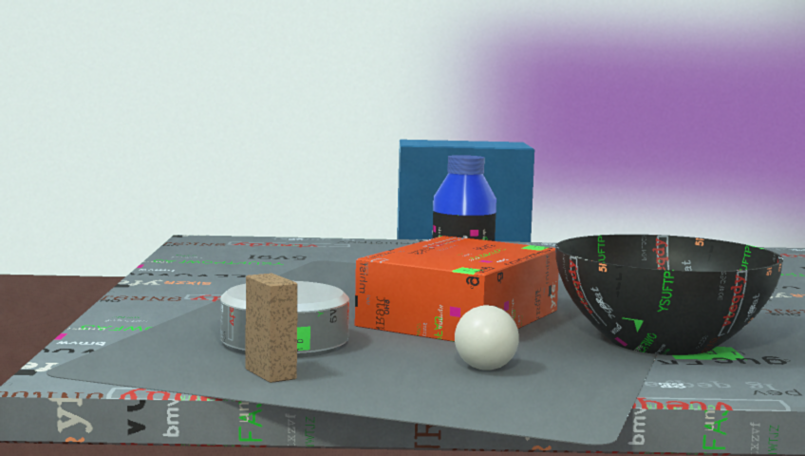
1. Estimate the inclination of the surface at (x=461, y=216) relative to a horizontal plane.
89°
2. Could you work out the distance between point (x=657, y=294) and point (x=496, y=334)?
109 millimetres
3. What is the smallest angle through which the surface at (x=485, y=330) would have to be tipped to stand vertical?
27°
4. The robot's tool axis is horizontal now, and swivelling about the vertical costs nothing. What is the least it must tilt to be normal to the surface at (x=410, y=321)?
0°
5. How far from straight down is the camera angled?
82°
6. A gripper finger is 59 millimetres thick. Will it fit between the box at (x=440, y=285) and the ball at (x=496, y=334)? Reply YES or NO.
NO
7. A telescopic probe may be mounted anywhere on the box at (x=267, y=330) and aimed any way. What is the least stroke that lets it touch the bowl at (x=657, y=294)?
192 millimetres
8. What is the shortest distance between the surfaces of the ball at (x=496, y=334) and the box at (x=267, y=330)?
100 millimetres
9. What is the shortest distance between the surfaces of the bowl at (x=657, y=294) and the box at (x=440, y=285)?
24 millimetres
